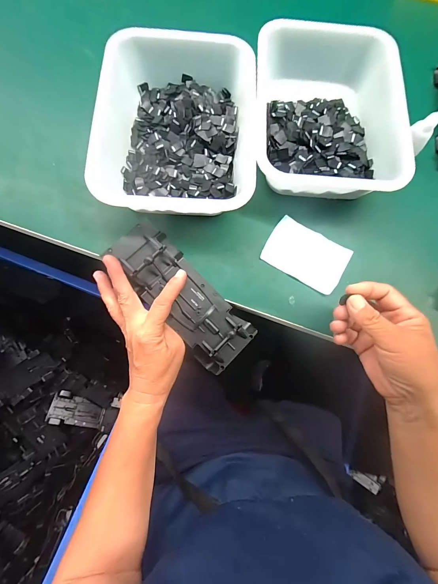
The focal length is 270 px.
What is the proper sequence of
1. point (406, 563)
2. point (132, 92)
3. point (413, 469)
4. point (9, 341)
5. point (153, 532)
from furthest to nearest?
point (9, 341)
point (132, 92)
point (153, 532)
point (413, 469)
point (406, 563)

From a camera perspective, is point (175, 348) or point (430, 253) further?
point (430, 253)

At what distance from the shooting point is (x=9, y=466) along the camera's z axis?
0.678m

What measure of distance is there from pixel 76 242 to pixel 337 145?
1.193 ft

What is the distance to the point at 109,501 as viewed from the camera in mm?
275

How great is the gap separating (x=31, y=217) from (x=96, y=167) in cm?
11.7

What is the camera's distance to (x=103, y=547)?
25.7 cm

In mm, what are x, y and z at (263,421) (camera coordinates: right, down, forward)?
(74, 214, 449)

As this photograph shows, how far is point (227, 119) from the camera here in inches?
14.11

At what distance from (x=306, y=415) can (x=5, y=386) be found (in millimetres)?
717

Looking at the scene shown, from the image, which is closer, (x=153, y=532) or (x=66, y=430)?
(x=153, y=532)

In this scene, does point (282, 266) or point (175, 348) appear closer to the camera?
point (175, 348)

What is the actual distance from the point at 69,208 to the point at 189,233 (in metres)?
0.157

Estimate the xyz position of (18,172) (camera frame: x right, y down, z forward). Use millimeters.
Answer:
(-266, -159, 360)

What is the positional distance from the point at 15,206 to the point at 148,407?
0.992 ft

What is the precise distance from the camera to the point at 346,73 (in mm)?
397

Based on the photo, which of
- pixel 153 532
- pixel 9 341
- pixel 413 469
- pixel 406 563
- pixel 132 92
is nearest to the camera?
pixel 406 563

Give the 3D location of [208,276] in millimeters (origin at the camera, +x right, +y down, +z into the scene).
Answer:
(-13, -19, 342)

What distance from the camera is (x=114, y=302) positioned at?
31.1cm

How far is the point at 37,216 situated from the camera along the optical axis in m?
0.345

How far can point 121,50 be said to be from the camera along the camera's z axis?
13.68 inches

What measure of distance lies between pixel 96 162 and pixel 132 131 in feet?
0.337

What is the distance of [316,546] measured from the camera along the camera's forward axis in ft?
0.752
